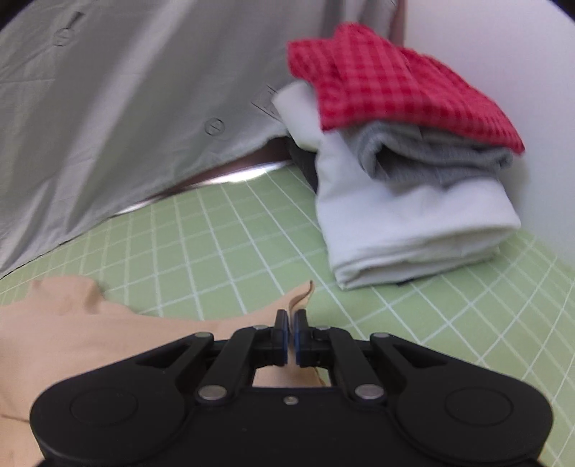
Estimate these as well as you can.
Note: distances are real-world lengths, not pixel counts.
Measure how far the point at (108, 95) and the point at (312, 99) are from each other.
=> approx 27.5 centimetres
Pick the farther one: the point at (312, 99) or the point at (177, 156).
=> The more distant is the point at (177, 156).
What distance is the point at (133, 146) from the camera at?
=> It's 31.3 centimetres away.
